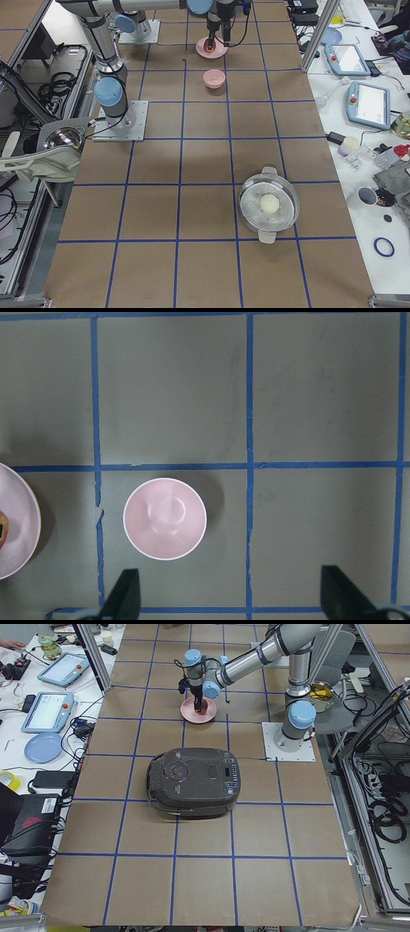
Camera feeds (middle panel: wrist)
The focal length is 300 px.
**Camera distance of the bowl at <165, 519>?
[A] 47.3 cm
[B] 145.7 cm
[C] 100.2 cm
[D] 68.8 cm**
A

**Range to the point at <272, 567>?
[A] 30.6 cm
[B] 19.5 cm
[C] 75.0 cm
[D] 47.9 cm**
D

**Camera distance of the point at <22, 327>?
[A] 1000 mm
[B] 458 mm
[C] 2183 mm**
B

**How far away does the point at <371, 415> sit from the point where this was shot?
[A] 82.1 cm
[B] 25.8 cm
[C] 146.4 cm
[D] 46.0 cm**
D

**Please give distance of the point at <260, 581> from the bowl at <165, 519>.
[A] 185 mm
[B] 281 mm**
A

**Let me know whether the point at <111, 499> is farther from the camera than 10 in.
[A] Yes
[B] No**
A

